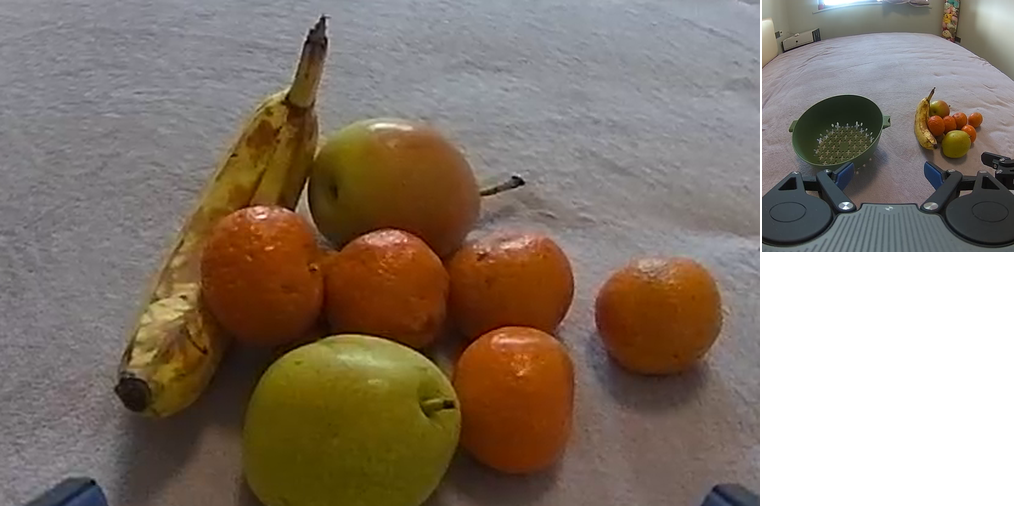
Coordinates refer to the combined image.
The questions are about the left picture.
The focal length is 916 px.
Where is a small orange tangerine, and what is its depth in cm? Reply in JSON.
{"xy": [515, 398], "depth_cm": 28.5}
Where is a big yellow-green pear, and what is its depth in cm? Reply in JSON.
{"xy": [351, 435], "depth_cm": 25.7}
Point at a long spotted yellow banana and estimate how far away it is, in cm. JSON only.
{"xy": [178, 317], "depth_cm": 29.5}
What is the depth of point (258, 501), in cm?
28.7
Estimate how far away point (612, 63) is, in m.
0.49
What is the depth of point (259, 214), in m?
0.31
